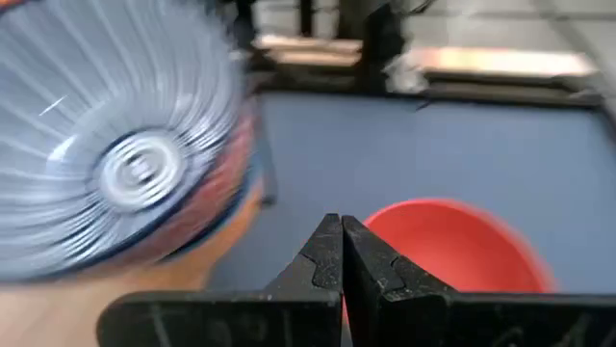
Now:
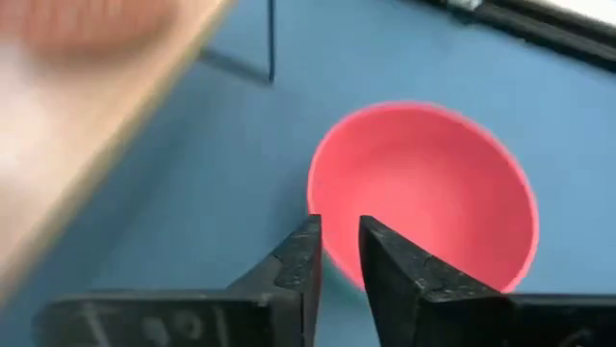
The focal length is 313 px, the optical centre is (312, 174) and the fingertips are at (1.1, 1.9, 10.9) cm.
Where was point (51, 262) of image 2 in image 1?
out of view
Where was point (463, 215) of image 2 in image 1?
[482, 282]
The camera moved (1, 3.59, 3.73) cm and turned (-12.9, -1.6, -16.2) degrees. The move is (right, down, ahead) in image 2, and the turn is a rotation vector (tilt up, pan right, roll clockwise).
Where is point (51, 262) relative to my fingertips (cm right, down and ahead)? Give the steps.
Match in image 1: out of view, so can't triangulate
Depth ≈ 25.1 cm
Right of the camera ≈ -21.2 cm
Down from the camera ≈ 7.1 cm
From the fingertips = (right, down, depth) - fingertips = (-21.2, 7.1, 25.1) - (1.1, 1.9, 10.9) = (-22.3, 5.2, 14.2) cm
Between the fingers? no
